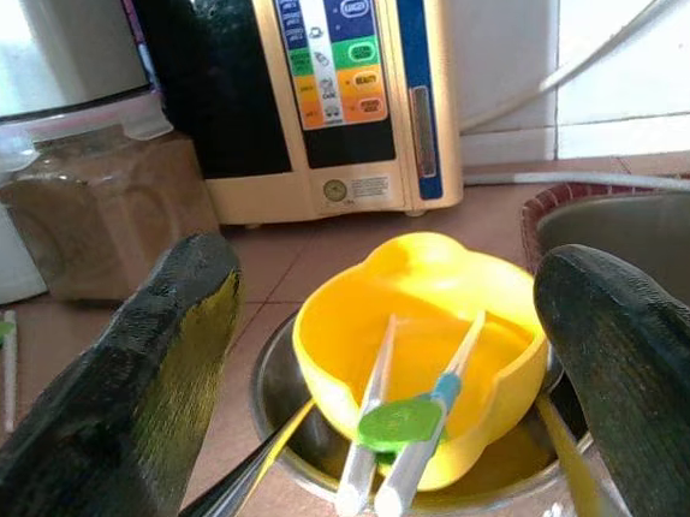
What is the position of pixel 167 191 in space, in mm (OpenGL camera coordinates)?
(-130, 49, -357)

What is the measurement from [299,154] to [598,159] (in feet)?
1.027

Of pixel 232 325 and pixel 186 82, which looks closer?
pixel 232 325

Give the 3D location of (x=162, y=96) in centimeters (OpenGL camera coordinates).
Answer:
(-14.0, 12.4, -37.1)

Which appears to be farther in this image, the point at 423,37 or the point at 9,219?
the point at 9,219

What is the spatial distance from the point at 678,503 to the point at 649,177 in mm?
429

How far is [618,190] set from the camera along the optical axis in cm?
42.5

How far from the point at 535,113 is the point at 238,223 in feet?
1.039

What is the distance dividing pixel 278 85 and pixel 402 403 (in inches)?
11.09

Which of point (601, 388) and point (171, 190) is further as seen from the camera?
point (171, 190)

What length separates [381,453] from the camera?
141 millimetres

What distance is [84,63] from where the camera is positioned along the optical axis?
32.6 cm

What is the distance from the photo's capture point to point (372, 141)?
36.7cm

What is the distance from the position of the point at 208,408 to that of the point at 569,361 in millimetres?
67

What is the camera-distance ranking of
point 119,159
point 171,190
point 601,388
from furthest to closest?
1. point 171,190
2. point 119,159
3. point 601,388

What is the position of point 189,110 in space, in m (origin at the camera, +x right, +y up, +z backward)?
(-0.125, 0.119, -0.388)

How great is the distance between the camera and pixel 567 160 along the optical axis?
0.492m

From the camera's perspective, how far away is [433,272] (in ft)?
0.825

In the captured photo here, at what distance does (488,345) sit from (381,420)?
94mm

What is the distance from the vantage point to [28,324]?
37.6cm

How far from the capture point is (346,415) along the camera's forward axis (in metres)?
0.179

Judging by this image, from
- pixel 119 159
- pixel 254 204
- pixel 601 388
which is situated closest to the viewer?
pixel 601 388

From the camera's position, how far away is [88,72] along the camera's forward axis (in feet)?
1.076
